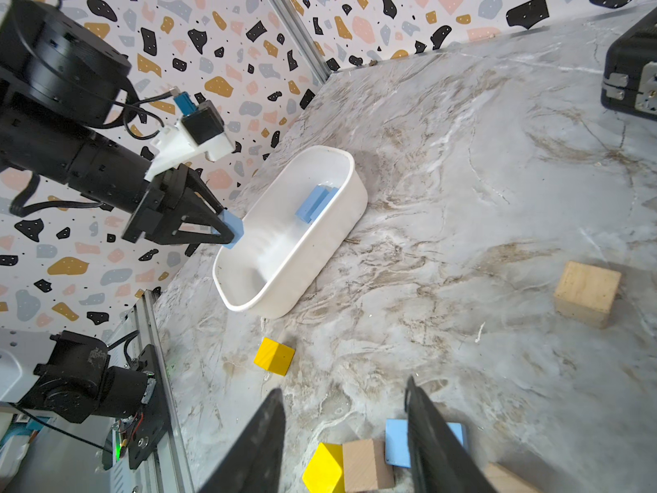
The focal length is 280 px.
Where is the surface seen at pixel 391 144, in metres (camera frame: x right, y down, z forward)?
(0.101, -0.151, 0.434)

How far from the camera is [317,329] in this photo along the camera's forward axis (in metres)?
0.338

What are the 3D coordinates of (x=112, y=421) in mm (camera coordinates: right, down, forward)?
(-365, 277, 497)

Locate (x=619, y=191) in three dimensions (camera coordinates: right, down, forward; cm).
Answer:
(24.6, -4.3, 21.7)

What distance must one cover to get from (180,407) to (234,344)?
4.55 inches

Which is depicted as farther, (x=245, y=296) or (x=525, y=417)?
(x=245, y=296)

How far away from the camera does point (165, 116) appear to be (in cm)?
65.2

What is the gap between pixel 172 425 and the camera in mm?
410

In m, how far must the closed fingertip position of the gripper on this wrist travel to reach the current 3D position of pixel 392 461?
0.161

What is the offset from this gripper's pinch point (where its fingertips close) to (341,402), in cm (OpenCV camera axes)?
(0.6, 9.4, 17.9)

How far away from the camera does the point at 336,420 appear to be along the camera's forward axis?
268 mm

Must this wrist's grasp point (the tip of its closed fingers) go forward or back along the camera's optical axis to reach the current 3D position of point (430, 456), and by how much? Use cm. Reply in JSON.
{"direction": "back", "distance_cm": 2.5}

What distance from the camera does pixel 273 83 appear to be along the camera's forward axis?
2.478 feet

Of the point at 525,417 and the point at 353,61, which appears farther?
the point at 353,61

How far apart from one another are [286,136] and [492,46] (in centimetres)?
46.9

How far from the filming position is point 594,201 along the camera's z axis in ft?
0.738

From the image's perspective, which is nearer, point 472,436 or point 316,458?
point 472,436

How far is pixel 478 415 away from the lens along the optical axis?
203mm

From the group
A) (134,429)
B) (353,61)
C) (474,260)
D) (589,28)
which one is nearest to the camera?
(474,260)

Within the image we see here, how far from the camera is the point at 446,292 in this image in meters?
0.264

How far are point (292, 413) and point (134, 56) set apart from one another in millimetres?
708

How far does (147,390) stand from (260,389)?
0.788 feet

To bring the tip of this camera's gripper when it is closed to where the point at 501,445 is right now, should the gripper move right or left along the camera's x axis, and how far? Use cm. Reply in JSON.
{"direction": "right", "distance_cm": 11.5}

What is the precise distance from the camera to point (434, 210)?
321 millimetres

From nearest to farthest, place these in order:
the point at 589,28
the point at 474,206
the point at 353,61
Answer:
the point at 474,206
the point at 589,28
the point at 353,61

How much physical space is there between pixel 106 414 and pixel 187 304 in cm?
19.1

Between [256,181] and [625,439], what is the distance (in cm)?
67.7
